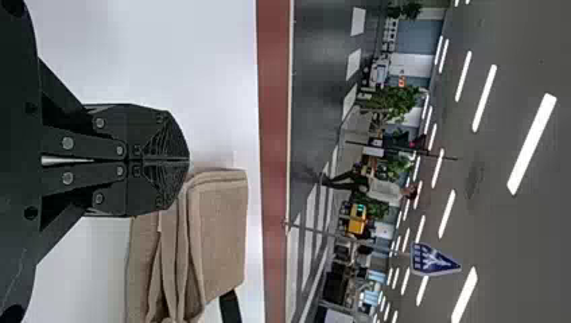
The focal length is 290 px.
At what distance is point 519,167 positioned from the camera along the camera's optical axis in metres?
3.644

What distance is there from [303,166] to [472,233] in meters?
3.263

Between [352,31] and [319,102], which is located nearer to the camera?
[319,102]

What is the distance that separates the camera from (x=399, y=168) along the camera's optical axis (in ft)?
39.776

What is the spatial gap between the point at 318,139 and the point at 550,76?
3033mm

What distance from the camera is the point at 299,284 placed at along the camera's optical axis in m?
5.401

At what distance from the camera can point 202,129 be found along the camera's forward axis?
409 millimetres

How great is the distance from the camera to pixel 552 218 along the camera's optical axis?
287.4 cm

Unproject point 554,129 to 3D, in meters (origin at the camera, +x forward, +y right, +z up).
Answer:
(3.101, 2.883, 0.328)

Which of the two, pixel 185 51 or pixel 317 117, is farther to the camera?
pixel 317 117

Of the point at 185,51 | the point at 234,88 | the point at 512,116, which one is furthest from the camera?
the point at 512,116

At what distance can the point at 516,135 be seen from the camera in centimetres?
398.8

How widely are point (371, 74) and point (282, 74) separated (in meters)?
6.987

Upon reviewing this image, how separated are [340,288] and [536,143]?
7.166 m

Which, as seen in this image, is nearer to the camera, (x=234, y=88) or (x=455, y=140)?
(x=234, y=88)

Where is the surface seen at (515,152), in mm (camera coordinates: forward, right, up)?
(3954, 3143, 104)

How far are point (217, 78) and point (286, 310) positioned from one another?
16.610 feet

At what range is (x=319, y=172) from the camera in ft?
18.027

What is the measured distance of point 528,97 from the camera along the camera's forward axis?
150.55 inches

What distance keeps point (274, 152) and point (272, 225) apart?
3.062 ft

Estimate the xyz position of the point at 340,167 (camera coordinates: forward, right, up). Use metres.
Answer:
(7.573, 1.407, -0.188)

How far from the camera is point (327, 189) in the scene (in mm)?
6611

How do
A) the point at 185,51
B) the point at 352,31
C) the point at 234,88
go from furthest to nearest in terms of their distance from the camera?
the point at 352,31
the point at 234,88
the point at 185,51
